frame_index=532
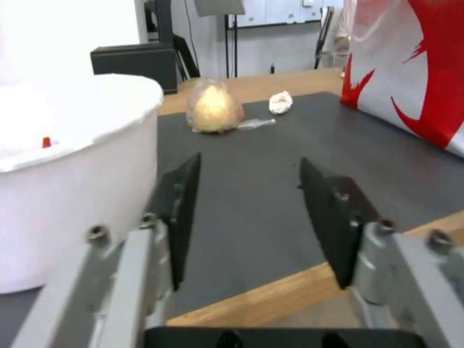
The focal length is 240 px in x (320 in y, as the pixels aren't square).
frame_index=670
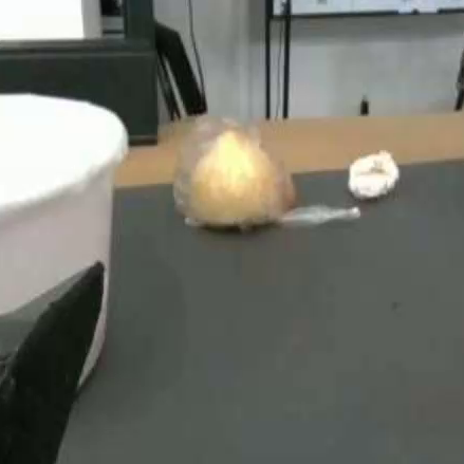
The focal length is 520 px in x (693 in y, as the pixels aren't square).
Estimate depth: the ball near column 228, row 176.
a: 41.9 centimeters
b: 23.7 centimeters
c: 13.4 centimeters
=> a
